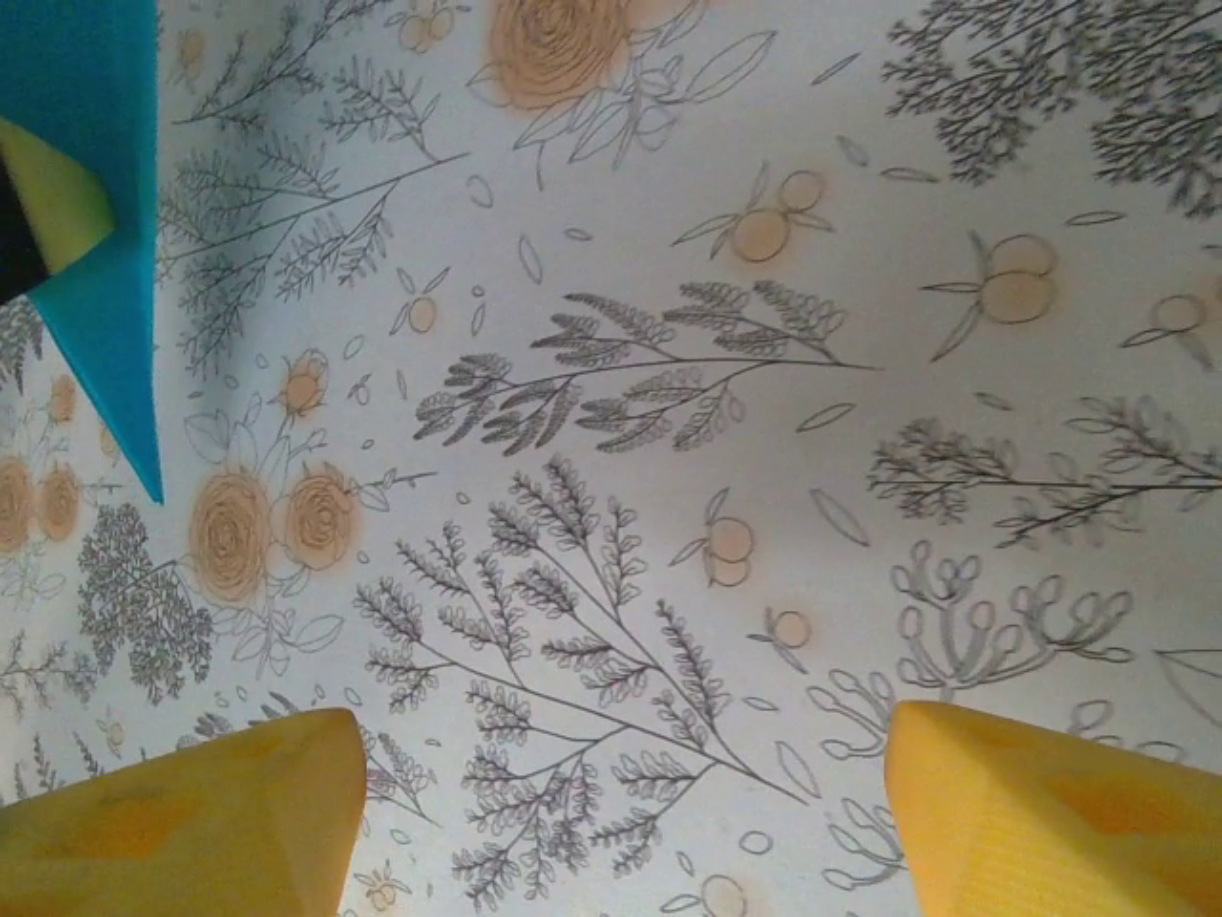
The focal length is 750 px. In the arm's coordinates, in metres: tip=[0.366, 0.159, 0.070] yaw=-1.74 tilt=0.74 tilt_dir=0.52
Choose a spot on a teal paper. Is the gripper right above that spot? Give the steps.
Teal paper: pixel (79, 58)
Where the gripper would land: (772, 671)
Gap right in the image ≈ -0.159 m
Gap up in the image ≈ 0.151 m
Image right, in the arm's axes = (cos(yaw), sin(yaw)) = (cos(-1.74), sin(-1.74)) = (-0.168, -0.986)
Image up, in the arm's axes = (-sin(yaw), cos(yaw)) = (0.986, -0.168)
Move = gap right * image right + gap up * image up = -0.159 * (-0.168, -0.986) + 0.151 * (0.986, -0.168) = (0.176, 0.131) m
Target = tip + move = (0.366, 0.159) + (0.176, 0.131) = (0.542, 0.290) m
Distance to move = sqrt(0.176^2 + 0.131^2) = 0.219 m
Lined up (within 0.02 m)? 0.219 >= 0.02, so no
